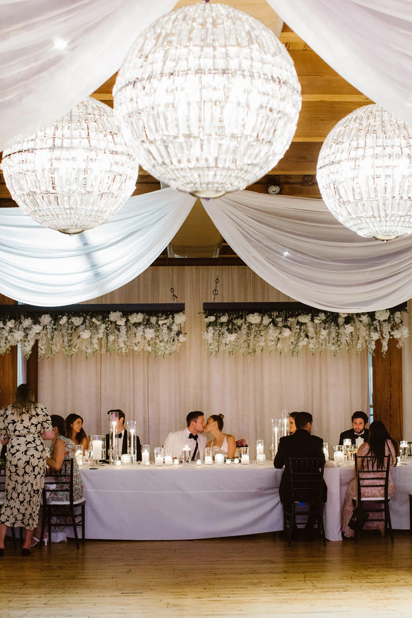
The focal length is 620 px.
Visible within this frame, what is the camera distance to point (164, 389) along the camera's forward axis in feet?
30.6

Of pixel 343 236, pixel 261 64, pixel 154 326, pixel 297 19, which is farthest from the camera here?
pixel 154 326

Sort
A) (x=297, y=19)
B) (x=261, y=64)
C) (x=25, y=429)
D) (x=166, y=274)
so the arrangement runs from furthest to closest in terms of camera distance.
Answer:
(x=166, y=274) → (x=25, y=429) → (x=297, y=19) → (x=261, y=64)

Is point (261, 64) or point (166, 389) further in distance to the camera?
point (166, 389)

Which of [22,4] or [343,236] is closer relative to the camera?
[22,4]

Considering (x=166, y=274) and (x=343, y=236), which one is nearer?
(x=343, y=236)

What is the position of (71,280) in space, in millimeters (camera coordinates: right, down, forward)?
(-907, -192, 4195)

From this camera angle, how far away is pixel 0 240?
4062 millimetres

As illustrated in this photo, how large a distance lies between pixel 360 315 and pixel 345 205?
5636mm

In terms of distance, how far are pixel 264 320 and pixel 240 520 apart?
2.70 metres

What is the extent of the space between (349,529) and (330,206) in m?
4.72

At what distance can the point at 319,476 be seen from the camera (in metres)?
6.25

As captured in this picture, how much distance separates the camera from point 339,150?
2539mm

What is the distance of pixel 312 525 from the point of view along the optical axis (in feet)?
20.6

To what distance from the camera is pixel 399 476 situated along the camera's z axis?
6.72 metres

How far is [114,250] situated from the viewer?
4188 mm

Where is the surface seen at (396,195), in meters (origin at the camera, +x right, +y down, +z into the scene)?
(0.76, -0.45, 2.48)

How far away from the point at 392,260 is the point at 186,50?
9.53 ft

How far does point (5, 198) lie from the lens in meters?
6.34

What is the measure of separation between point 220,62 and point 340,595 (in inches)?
173

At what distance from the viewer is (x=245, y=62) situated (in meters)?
1.51

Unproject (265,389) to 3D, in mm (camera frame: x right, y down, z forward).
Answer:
(899, 1218, 9352)

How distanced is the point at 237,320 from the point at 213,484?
250 cm
